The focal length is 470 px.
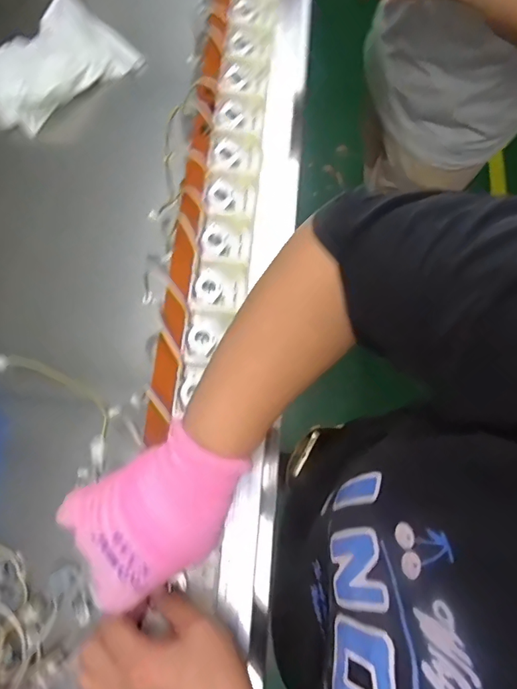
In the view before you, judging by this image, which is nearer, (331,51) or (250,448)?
(250,448)

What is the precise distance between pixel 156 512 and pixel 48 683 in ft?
0.966

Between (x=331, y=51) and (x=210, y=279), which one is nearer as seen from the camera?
(x=210, y=279)

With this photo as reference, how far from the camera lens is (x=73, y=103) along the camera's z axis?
0.692 m

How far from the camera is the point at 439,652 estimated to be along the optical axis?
21.3 centimetres

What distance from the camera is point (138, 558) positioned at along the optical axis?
11.18 inches

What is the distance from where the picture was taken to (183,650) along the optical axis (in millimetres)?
306

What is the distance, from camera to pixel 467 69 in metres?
0.679

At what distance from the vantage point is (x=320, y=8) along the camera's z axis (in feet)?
4.318

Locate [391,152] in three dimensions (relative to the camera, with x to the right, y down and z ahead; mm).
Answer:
(246, -357, 879)

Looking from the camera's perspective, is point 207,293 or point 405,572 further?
point 207,293

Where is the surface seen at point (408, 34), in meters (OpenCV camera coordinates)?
(0.211, -0.436, 0.666)

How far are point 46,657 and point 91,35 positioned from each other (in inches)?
31.01

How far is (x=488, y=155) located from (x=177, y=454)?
0.766 m

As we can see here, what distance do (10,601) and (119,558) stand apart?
0.947ft

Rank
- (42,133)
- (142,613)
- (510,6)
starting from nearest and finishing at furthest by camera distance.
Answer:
1. (142,613)
2. (510,6)
3. (42,133)

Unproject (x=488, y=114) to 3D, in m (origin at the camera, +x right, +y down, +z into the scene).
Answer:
(0.349, -0.350, 0.721)

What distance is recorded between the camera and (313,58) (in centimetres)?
144.8

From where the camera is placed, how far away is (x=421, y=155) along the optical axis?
0.851m

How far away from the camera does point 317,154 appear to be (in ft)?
5.041

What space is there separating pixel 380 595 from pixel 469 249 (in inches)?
6.94

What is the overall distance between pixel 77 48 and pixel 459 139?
0.610 metres

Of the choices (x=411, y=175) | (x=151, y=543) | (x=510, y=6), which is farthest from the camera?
(x=411, y=175)
